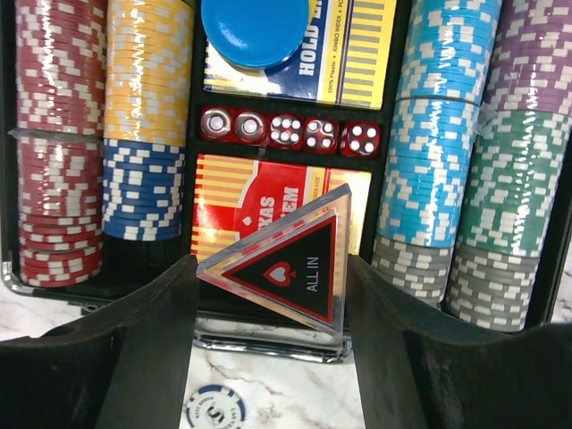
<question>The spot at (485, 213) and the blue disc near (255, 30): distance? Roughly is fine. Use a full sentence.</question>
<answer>The Euclidean distance from the spot at (485, 213) to the blue disc near (255, 30) measures 14 cm.</answer>
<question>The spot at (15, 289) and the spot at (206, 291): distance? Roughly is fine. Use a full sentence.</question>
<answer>The Euclidean distance from the spot at (15, 289) to the spot at (206, 291) measures 11 cm.</answer>
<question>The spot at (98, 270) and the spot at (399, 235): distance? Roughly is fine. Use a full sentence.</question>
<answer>The Euclidean distance from the spot at (98, 270) to the spot at (399, 235) measures 16 cm.</answer>
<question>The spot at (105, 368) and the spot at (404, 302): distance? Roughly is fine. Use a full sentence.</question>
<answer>The Euclidean distance from the spot at (105, 368) to the spot at (404, 302) measures 7 cm.</answer>
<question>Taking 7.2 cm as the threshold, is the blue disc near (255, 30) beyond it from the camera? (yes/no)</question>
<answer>yes</answer>
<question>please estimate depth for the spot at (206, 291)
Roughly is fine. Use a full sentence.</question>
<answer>The spot at (206, 291) sits 19 cm from the camera.</answer>
